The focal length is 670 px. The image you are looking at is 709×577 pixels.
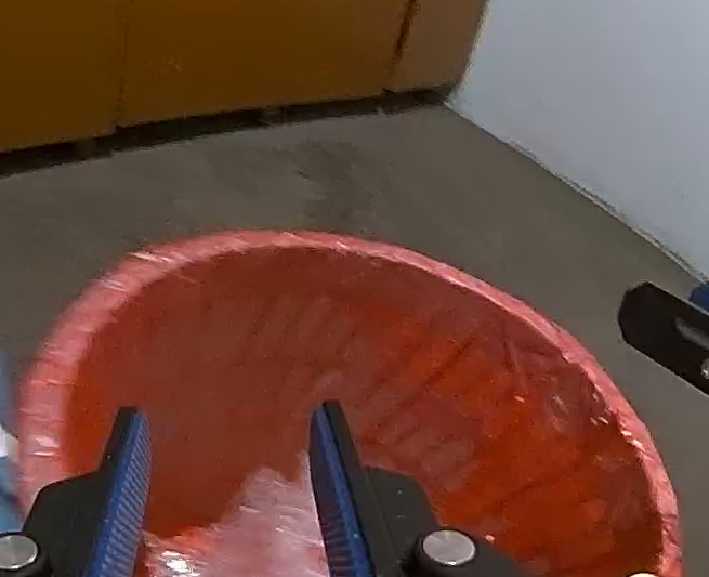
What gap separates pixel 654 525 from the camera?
10.19 inches

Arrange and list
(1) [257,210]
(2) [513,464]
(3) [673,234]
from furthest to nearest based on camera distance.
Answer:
(3) [673,234] → (1) [257,210] → (2) [513,464]

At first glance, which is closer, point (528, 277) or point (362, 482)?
point (362, 482)

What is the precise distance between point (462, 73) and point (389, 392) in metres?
1.72

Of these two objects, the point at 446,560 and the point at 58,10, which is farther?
the point at 58,10

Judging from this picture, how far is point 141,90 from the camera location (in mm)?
1210

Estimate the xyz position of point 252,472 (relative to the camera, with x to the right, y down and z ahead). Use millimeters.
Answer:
(-61, 116, 404)

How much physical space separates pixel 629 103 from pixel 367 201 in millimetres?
808

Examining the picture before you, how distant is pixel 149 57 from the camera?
117.0cm

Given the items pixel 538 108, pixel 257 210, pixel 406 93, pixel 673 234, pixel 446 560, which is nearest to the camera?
pixel 446 560

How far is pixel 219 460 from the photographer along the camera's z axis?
38.7 cm

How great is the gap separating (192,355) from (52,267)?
757mm

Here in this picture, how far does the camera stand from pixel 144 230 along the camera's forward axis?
3.675 ft

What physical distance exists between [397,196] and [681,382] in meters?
0.73

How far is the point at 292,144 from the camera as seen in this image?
151.8 centimetres

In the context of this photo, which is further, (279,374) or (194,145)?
(194,145)

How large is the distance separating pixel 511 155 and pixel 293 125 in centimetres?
66.9

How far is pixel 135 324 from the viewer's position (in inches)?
10.96

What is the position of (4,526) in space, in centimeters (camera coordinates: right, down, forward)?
(-10.5, 7.6, 17.7)

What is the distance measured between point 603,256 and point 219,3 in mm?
1051

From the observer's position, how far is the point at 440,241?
1.37 m

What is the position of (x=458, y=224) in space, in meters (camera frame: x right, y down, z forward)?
(0.230, -0.137, 1.450)

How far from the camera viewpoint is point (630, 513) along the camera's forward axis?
0.28 metres
